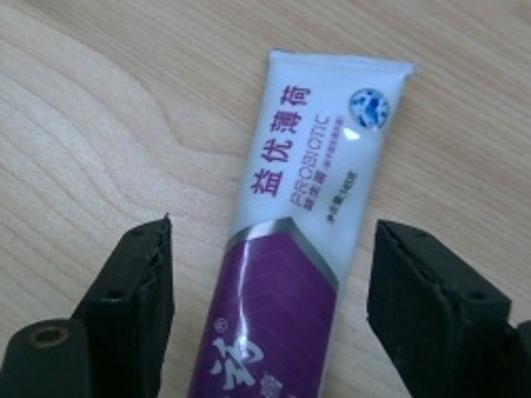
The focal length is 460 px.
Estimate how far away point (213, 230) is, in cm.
14.4
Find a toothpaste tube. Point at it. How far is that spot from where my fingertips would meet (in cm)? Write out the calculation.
Where the fingertips would meet: pixel (269, 260), depth ≈ 11.2 cm
Toothpaste tube: pixel (331, 93), depth ≈ 13.5 cm
Forward = object depth - fingertip depth = 13.5 - 11.2 = 2.3 cm
Right of the fingertips ≈ 2.1 cm
Down from the fingertips ≈ -4.8 cm
Straight-line distance = √(forward² + right² + down²) = √(2.3² + 2.1² + (-4.8)²) = 5.7 cm
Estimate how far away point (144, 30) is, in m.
0.160
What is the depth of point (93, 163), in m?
0.149
